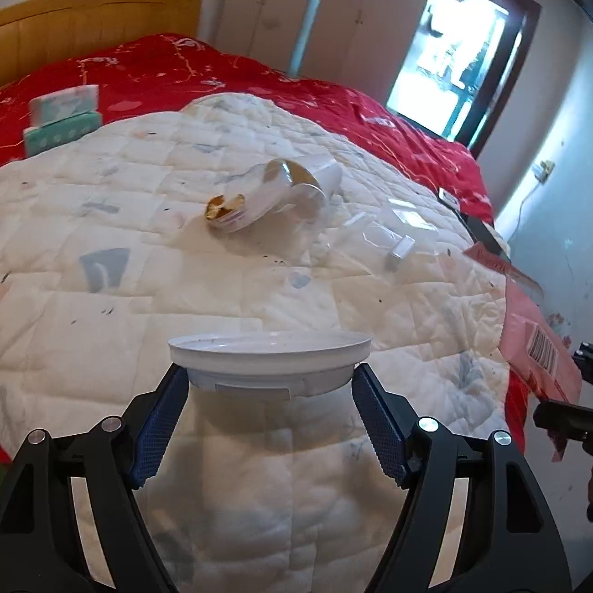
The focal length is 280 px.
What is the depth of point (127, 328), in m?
0.16
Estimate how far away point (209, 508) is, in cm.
11.1
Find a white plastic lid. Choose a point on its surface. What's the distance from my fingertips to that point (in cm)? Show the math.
Where the fingertips would meet: pixel (270, 367), depth ~ 13.1 cm
White plastic lid: pixel (269, 351), depth ~ 9.0 cm
Forward = object depth - fingertip depth = 9.0 - 13.1 = -4.1 cm
Right of the fingertips ~ 0.0 cm
Down from the fingertips ~ -1.6 cm
Straight-line distance = sqrt(forward**2 + right**2 + down**2) = sqrt((-4.1)**2 + 0.0**2 + (-1.6)**2) = 4.4 cm
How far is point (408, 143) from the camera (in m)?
0.81
